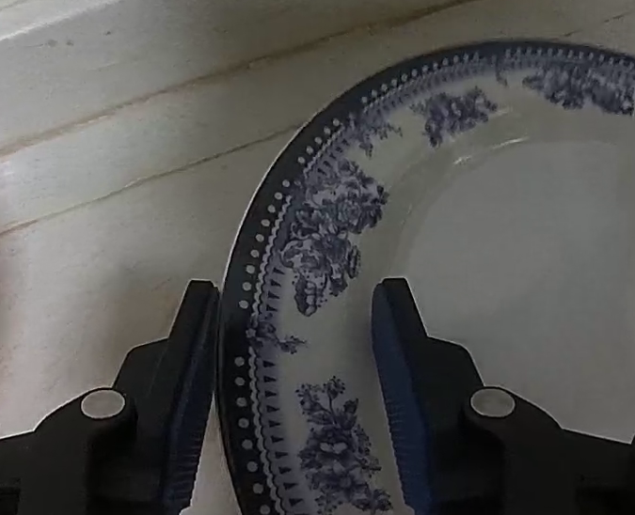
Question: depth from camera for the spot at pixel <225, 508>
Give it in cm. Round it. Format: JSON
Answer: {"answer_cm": 13}

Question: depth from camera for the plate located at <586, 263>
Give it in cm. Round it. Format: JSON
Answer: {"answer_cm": 15}

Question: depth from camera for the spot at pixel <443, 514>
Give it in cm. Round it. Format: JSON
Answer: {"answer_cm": 7}

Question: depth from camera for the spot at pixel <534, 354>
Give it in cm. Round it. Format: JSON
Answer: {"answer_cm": 14}

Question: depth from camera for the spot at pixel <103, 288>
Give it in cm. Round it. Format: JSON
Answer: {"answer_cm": 15}

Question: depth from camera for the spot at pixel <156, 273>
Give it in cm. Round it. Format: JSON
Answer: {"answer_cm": 15}

